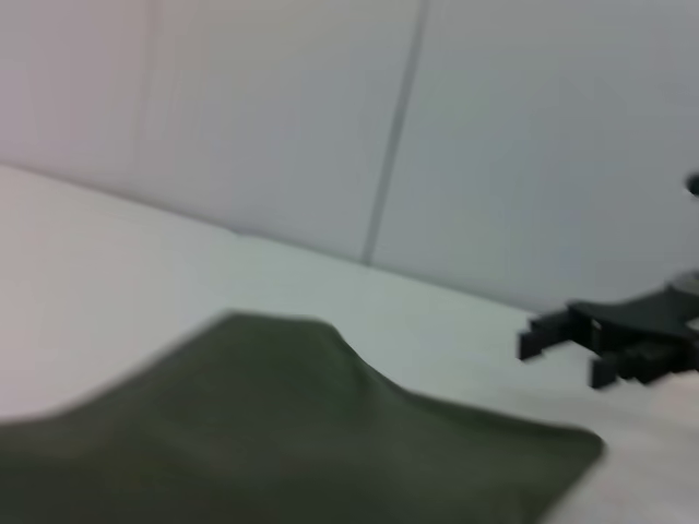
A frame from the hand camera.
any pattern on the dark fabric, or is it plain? Plain, no visible pattern
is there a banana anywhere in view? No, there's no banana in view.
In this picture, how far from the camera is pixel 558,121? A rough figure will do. approx. 76 centimetres
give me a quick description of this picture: A blurry view of a dark green cloth on a white surface, with pale panels behind it and a black gripper-like part at the right edge.
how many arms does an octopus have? An octopus has eight arms.
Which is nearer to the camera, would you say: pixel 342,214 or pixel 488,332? pixel 488,332
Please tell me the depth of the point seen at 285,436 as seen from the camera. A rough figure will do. approx. 41 centimetres
